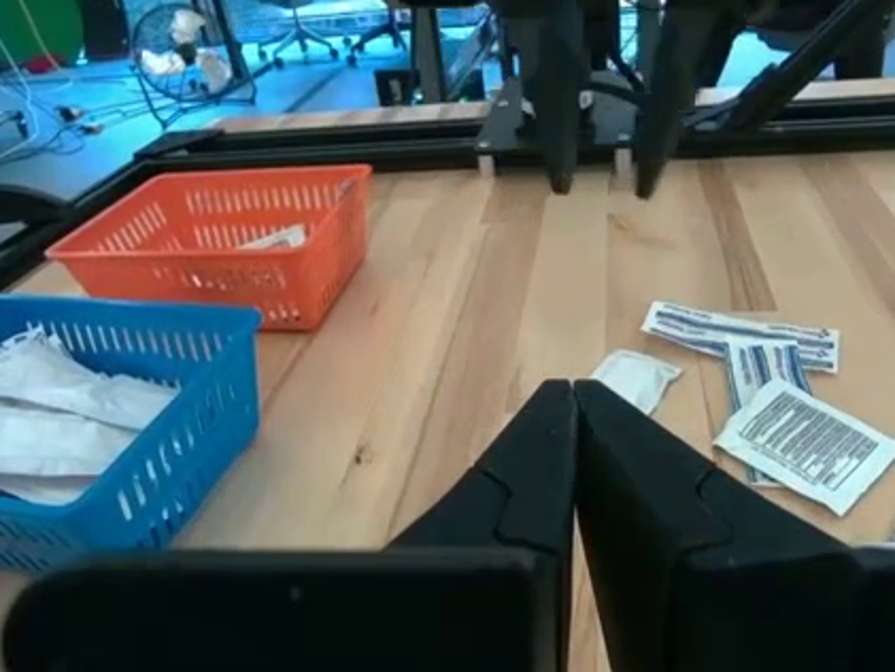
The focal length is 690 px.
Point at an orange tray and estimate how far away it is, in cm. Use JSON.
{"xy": [132, 254], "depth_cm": 36.1}
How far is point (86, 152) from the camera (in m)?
3.212
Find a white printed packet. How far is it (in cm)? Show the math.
Pixel: (821, 451)
Opposite edges: (742, 409), (874, 481)
Size in pixels = sqrt((874 - 742)^2 + (481 - 409)^2) = 150 px
Real size: about 5.7 cm
Distance = focal length * real size / size in pixels = 690 * 5.7 / 150 = 26.2 cm
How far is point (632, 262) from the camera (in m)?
0.419
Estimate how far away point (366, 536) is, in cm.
26.2
